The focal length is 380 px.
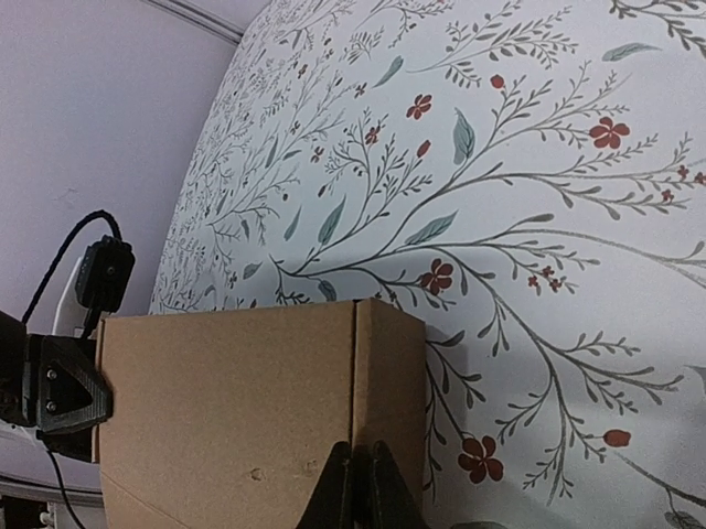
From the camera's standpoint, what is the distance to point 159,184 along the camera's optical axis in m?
0.639

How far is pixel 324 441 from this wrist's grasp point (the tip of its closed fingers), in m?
0.013

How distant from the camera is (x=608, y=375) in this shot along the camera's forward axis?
9.1 cm

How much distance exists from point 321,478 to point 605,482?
8.2 centimetres

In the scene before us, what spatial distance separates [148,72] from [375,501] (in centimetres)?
80.7

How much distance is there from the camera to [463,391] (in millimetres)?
128

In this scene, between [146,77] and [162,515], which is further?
[146,77]

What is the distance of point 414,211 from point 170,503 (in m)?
0.174

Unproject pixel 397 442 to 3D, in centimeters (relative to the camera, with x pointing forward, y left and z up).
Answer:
(11.2, -1.4, -5.8)

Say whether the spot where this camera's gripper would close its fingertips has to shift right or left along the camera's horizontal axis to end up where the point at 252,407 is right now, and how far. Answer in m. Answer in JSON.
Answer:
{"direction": "left", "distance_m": 0.036}

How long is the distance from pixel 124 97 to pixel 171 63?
0.128 metres

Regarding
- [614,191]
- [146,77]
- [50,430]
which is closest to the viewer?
[614,191]

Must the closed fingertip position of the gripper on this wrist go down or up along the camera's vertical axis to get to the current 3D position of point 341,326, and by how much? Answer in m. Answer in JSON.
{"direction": "up", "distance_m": 0.033}

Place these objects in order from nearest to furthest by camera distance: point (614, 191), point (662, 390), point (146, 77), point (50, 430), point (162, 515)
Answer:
1. point (662, 390)
2. point (614, 191)
3. point (162, 515)
4. point (50, 430)
5. point (146, 77)

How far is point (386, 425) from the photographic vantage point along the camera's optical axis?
10.8 cm

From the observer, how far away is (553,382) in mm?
104

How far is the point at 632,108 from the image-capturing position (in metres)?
0.100

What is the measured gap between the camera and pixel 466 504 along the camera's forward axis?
0.111 m

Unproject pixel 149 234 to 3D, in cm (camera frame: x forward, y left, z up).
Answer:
(62.8, 38.1, 5.2)

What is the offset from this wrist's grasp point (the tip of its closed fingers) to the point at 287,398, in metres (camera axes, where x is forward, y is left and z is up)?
(0.020, 0.023, 0.010)

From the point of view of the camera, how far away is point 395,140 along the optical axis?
19.6cm

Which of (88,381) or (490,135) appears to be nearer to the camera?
(490,135)

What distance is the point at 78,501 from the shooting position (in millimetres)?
508

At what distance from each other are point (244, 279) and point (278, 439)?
7.91 inches

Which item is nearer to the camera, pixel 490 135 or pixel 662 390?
pixel 662 390

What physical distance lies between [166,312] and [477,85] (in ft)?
1.598

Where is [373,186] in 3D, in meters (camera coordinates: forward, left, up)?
(0.200, -0.010, 0.041)
